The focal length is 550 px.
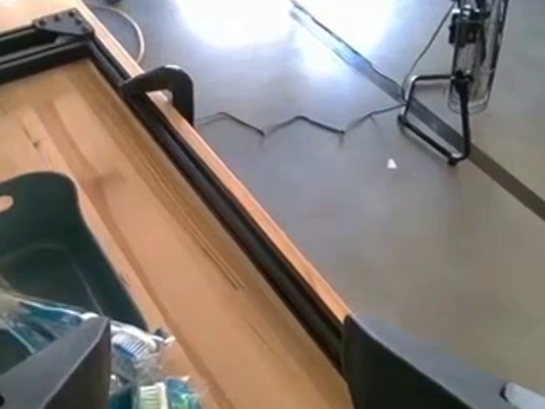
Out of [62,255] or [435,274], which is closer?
[62,255]

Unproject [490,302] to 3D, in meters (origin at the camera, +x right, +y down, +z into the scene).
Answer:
(0.578, 0.268, 1.556)

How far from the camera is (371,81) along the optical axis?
214.2 centimetres

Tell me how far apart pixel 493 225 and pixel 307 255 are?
0.592m

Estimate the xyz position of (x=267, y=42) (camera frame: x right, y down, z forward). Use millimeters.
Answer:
(-30, -645, 2239)

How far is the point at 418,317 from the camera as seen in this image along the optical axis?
4.891 feet

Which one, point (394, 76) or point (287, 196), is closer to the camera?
point (287, 196)

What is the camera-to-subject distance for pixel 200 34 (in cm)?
223.2

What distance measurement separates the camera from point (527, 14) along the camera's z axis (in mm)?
2604

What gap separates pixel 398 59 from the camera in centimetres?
225.9

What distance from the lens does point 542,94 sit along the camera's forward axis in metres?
2.223

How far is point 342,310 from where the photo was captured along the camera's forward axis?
449mm

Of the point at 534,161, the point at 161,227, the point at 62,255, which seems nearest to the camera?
the point at 62,255

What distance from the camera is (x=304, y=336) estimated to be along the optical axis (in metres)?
0.443

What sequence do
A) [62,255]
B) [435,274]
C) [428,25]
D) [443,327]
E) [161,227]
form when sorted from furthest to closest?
1. [428,25]
2. [435,274]
3. [443,327]
4. [161,227]
5. [62,255]

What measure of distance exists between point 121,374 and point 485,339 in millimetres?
1343

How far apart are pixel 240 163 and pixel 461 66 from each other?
718 millimetres

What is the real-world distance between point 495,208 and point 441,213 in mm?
174

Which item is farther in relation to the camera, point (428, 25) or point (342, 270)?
point (428, 25)

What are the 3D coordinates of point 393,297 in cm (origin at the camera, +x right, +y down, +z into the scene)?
(31.8, 25.3, 151.9)

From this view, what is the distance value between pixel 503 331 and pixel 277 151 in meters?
0.840

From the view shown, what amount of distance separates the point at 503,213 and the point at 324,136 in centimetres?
60.1

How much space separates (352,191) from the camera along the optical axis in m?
1.756
